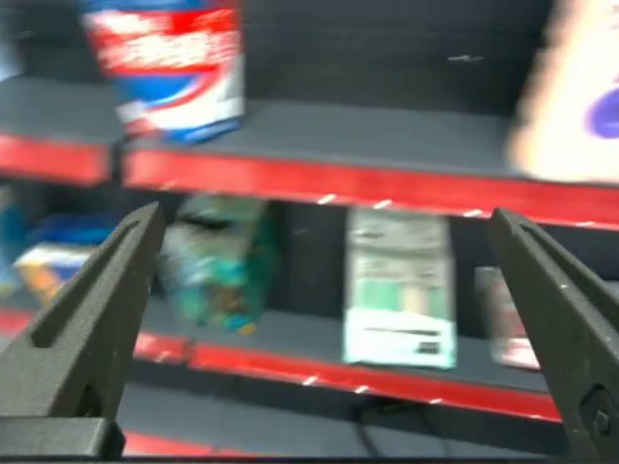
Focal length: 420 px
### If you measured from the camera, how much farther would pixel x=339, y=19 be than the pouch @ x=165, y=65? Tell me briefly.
About 0.180 meters.

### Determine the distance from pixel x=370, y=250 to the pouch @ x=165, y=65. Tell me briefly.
My estimate is 0.446 meters.

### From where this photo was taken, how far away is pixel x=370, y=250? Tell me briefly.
Pixel x=370, y=250 sits about 0.741 meters away.

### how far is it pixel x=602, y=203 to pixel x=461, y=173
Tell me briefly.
Around 0.138 meters.

